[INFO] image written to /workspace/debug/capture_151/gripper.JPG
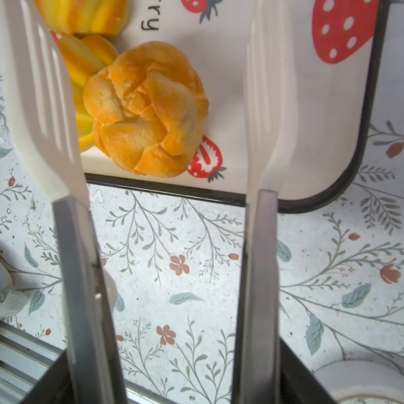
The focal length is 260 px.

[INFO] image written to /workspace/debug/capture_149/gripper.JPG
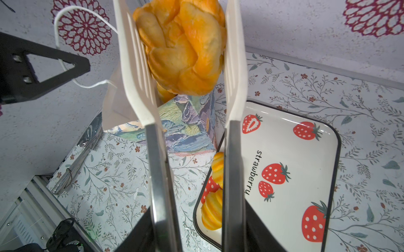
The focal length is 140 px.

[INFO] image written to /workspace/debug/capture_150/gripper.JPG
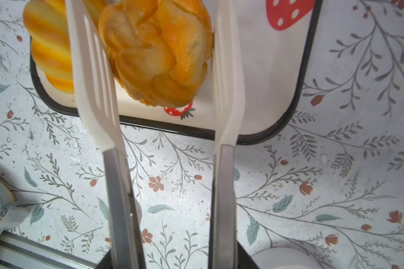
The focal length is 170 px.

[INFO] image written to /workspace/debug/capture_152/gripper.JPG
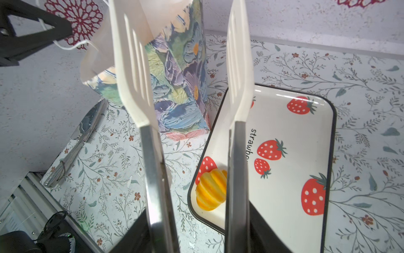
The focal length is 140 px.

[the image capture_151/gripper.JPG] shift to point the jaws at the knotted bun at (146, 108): left by 0.8 inches, then up by 2.3 inches
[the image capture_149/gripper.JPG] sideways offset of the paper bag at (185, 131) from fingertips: left by 0.9 inches
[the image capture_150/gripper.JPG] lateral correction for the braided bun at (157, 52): left
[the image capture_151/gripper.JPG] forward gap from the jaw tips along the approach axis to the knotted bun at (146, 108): 4.6 inches
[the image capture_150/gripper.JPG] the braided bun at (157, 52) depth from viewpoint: 4.0 inches
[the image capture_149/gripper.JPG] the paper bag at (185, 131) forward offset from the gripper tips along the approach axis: 6.0 inches
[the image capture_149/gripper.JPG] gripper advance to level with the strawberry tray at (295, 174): 7.5 inches
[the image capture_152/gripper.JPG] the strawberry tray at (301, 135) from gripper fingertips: 13.5 inches
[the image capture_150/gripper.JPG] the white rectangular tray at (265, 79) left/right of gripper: right
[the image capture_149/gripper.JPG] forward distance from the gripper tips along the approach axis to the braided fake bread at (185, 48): 2.1 inches
